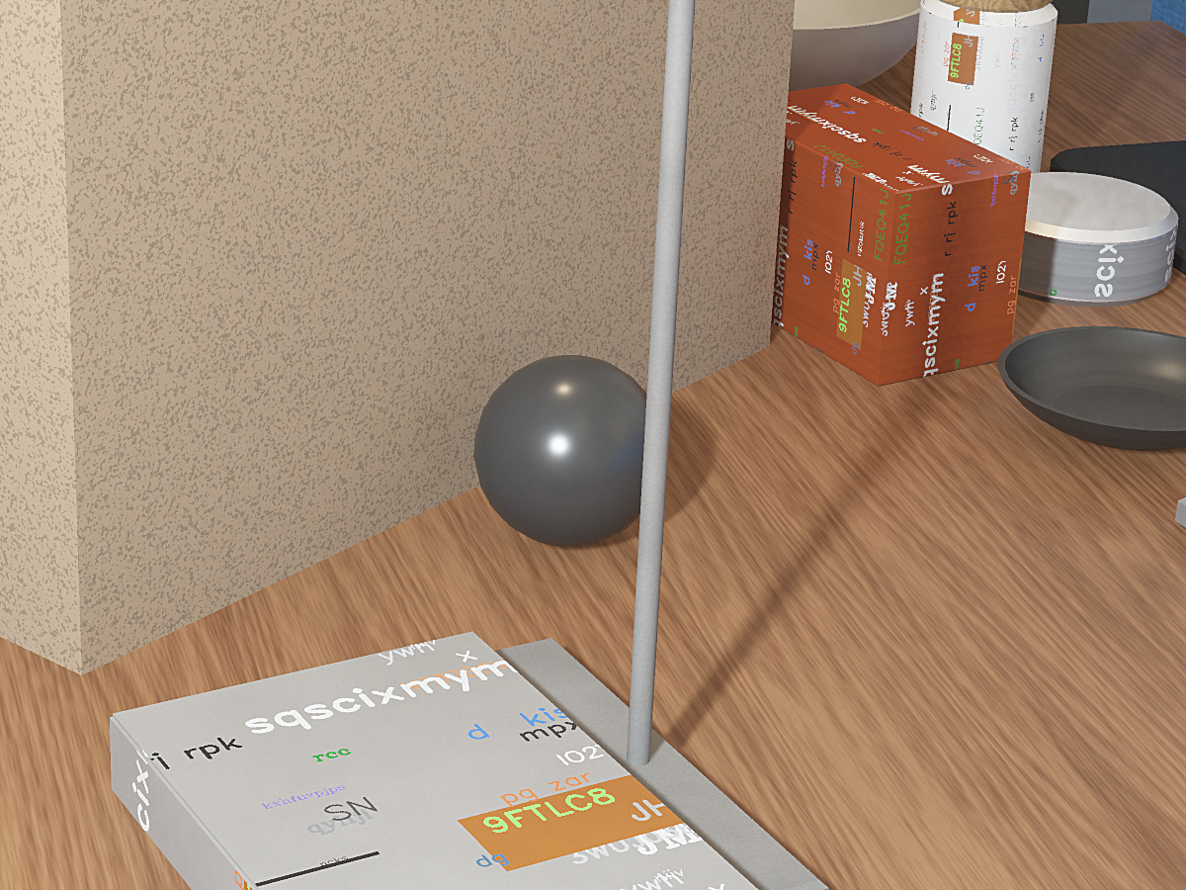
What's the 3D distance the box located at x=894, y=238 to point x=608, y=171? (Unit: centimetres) About 13.3 centimeters apart.
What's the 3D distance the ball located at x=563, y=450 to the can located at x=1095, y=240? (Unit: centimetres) About 35.4 centimeters apart.
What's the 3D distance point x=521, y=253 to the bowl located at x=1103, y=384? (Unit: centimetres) About 26.4 centimeters apart.
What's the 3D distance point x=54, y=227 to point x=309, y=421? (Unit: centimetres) About 14.1 centimeters apart.
